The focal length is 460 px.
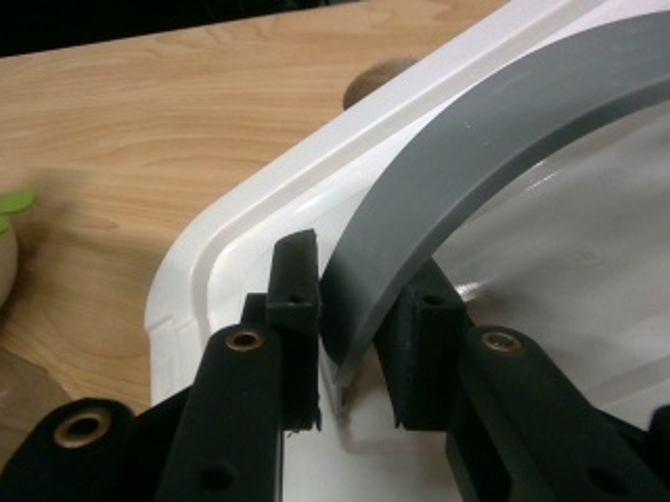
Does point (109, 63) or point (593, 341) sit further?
point (109, 63)

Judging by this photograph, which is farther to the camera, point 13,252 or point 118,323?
point 13,252

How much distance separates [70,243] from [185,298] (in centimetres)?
13.9

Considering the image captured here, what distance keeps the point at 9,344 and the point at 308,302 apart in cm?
24.7

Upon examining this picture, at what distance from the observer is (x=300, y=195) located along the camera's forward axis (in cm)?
19.7

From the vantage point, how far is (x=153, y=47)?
1.226ft

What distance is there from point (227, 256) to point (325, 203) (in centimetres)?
4.8

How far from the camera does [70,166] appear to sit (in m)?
0.320

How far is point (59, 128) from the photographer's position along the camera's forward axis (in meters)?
0.359

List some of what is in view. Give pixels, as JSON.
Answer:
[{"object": "grey handle band", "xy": [486, 134]}]

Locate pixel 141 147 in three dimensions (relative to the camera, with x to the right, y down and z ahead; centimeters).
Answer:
(-13.1, -7.0, 29.9)

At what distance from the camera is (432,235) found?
7.6cm

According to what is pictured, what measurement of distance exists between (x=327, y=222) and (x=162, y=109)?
19.7cm

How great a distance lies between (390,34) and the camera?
269 mm

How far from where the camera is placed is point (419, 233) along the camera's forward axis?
0.254 ft

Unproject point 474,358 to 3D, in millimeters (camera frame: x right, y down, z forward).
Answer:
(21, 16, 70)

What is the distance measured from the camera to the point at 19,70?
46.5cm

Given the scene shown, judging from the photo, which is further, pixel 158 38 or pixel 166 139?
pixel 158 38
